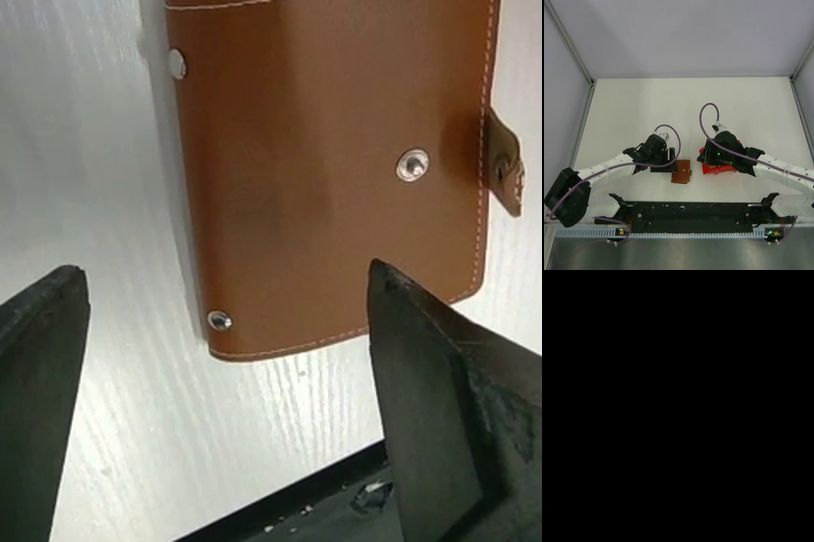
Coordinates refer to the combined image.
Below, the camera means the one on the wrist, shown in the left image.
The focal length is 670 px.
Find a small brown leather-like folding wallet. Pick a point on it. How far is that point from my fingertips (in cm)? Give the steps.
Where the fingertips would meet: at (224, 282), depth ~ 14.9 cm
Small brown leather-like folding wallet: at (340, 151), depth ~ 16.2 cm
Ahead = object depth - fingertip depth = 16.2 - 14.9 = 1.3 cm
Right of the fingertips ~ 2.8 cm
Down from the fingertips ~ -3.0 cm
Total distance = sqrt(ahead**2 + right**2 + down**2) = sqrt(1.3**2 + 2.8**2 + (-3.0)**2) = 4.3 cm
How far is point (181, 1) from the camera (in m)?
0.140
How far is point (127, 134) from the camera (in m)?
0.158
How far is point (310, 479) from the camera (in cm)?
24.4
